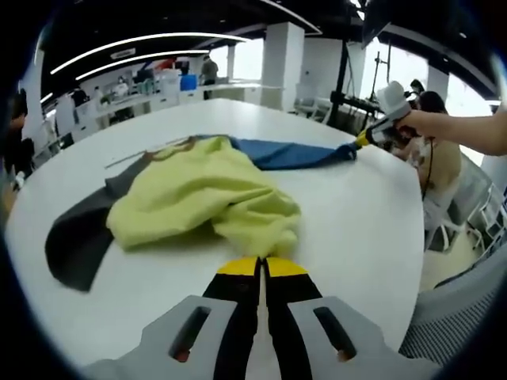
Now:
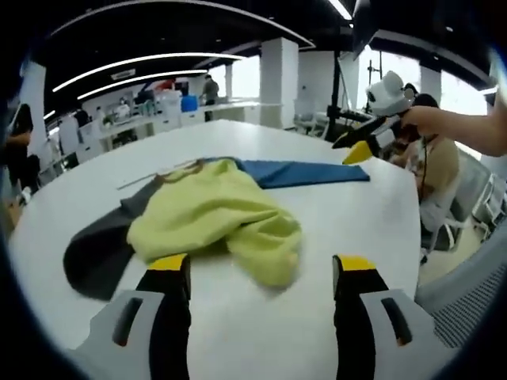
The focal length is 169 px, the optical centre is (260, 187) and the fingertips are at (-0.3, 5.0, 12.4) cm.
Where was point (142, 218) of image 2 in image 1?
[126, 198]
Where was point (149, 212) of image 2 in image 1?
[133, 191]
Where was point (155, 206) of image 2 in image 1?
[140, 184]
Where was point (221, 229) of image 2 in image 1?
[206, 211]
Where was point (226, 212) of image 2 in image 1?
[212, 192]
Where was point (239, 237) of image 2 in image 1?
[227, 219]
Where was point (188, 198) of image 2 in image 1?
[175, 176]
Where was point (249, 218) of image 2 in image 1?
[237, 197]
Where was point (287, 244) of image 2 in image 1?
[283, 227]
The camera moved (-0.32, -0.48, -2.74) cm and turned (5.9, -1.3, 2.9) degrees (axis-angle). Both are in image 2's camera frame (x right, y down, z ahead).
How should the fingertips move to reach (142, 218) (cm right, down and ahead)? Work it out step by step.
Match in image 1: (126, 198)
Lens distortion: too large to triangulate
Depth by eye ≈ 22.4 cm
Right of the camera ≈ -19.3 cm
Down from the camera ≈ 5.1 cm
From the fingertips = (right, down, depth) − fingertips = (-19.3, 5.1, 22.4) − (-0.3, 5.0, 12.4) = (-19.0, 0.1, 10.0) cm
Between the fingers? no
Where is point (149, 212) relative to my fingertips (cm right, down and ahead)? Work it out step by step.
Match in image 1: (133, 191)
Lens distortion: too large to triangulate
Depth by eye ≈ 24.7 cm
Right of the camera ≈ -19.5 cm
Down from the camera ≈ 4.5 cm
From the fingertips = (right, down, depth) − fingertips = (-19.5, 4.5, 24.7) − (-0.3, 5.0, 12.4) = (-19.2, -0.5, 12.3) cm
Between the fingers? no
